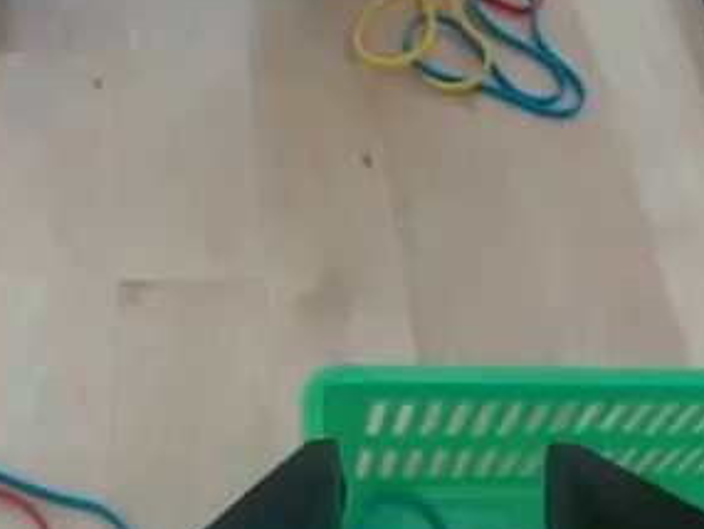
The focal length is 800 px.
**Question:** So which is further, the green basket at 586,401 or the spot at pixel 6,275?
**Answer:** spot at pixel 6,275

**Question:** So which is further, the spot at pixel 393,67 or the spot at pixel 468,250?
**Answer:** spot at pixel 393,67

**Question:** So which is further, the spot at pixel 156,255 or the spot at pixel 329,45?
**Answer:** spot at pixel 329,45

